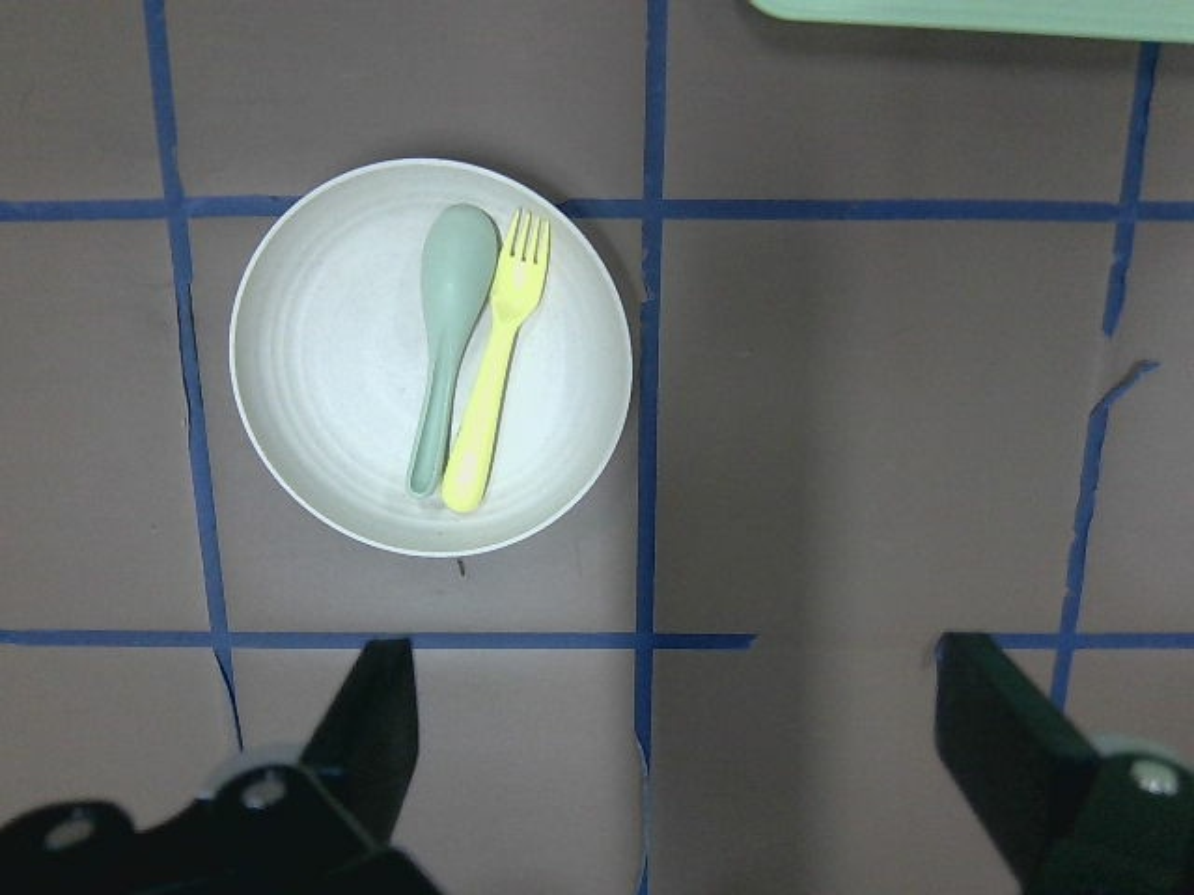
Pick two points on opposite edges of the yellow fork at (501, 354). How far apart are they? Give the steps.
True size ≈ 15.7 cm
Edges: (462, 514), (536, 215)
Size in the image = √((536 − 462)² + (514 − 215)²) = 308 px
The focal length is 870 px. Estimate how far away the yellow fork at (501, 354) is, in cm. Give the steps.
Depth = focal length × true size / size in the image = 870 × 15.7 / 308 = 44.3 cm
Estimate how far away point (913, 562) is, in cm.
47.6
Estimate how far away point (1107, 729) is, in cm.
50.2
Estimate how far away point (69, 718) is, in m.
0.497
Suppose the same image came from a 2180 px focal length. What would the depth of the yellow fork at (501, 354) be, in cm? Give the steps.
Depth = focal length × true size / size in the image = 2180 × 15.7 / 308 = 111.1 cm
